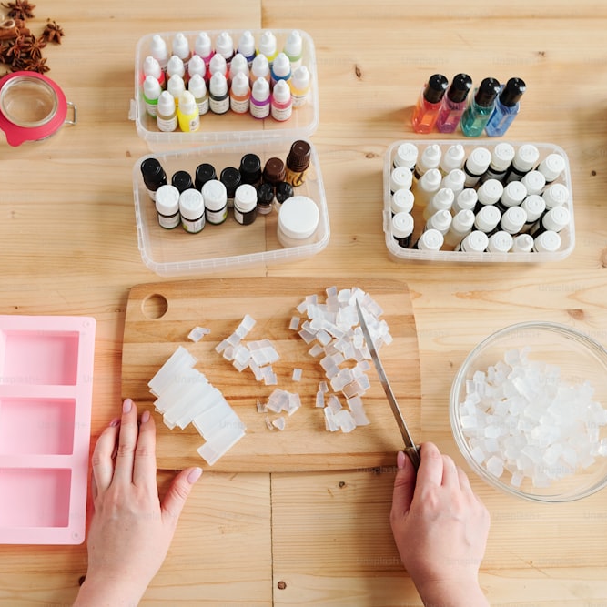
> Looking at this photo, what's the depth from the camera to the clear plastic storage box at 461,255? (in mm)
778 mm.
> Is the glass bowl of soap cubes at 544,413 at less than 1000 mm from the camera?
Yes.
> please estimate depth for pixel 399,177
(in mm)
775 mm.
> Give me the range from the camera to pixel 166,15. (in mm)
865 mm.
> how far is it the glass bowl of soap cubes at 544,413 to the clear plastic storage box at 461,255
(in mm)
178 mm.
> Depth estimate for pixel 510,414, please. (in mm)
755 mm.
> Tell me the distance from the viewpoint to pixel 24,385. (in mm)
769 mm.
